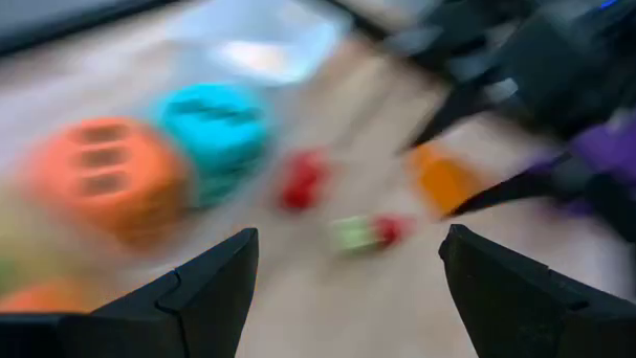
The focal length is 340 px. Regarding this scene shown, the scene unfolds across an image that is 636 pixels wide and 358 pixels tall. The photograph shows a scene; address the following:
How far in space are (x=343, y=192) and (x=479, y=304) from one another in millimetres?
300

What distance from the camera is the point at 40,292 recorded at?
21.4cm

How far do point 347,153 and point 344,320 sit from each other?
201 millimetres

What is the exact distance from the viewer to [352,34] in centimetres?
60.3

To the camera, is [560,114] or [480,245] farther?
[560,114]

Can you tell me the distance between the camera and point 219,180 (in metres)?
0.285

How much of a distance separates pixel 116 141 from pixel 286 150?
0.624ft

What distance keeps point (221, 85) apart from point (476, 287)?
27.3 cm

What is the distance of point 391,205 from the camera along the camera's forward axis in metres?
0.392

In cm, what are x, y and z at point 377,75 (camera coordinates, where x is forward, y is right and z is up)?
(54.7, 9.6, 16.6)

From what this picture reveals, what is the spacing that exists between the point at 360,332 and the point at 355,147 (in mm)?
223

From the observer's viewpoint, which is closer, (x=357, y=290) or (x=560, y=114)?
(x=560, y=114)

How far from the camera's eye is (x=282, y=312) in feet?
0.936

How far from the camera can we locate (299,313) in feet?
0.949

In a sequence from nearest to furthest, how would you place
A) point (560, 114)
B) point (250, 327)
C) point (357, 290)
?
point (560, 114) < point (250, 327) < point (357, 290)

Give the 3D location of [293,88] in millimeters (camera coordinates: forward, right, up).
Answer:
(377, -27, 100)

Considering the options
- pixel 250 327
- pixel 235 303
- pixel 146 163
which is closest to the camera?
pixel 235 303

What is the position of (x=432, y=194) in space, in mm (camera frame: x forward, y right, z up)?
(251, 85, -11)

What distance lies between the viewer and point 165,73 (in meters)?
0.410

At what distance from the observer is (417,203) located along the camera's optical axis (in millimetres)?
406

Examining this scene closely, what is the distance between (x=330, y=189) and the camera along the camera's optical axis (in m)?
0.379

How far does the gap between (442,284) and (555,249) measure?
19.6 cm

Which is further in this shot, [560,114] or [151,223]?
[151,223]
